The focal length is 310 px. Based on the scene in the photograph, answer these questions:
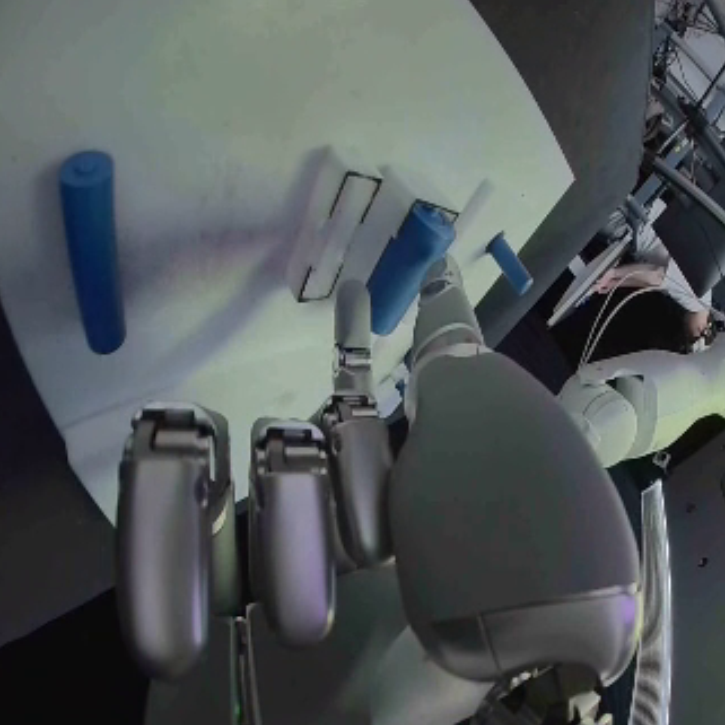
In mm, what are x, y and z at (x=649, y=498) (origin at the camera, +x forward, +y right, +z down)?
(1943, 2715, 1014)

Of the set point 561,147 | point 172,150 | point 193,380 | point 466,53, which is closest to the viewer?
point 172,150

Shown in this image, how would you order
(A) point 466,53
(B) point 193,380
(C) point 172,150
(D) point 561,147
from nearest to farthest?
(C) point 172,150, (A) point 466,53, (B) point 193,380, (D) point 561,147

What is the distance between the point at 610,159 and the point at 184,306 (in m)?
0.45

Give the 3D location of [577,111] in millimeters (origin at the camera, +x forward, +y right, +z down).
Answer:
(168, 159, -160)

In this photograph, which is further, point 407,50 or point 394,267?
point 394,267

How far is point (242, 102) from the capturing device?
0.249 feet

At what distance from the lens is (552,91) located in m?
0.14

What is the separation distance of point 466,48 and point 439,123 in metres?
0.03

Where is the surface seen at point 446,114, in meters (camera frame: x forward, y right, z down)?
(0.119, 0.035, -0.092)

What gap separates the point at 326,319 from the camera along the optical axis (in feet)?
0.61

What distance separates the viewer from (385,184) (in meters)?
0.12

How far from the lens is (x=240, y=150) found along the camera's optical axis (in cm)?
8.6

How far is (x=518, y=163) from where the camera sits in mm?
178

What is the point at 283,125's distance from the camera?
88mm

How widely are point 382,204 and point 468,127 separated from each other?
0.06m

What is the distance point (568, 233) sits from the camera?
387mm

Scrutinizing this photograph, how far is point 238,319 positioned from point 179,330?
0.094 ft

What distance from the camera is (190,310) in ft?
0.38

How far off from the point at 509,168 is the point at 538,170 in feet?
0.16

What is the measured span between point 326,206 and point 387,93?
0.04 metres

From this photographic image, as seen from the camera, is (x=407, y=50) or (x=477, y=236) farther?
(x=477, y=236)

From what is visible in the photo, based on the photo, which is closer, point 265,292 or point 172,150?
point 172,150
